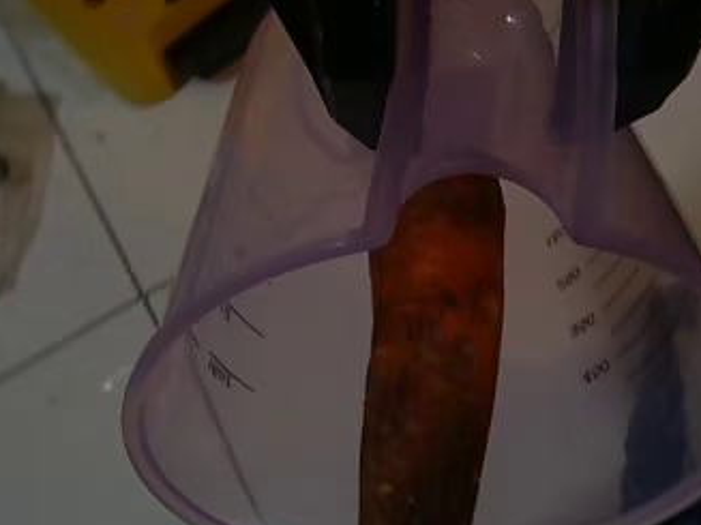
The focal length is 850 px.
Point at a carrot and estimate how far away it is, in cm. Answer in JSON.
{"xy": [440, 268], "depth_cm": 10.6}
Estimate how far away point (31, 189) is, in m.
0.648
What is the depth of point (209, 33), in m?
0.638
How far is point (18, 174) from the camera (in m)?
0.651
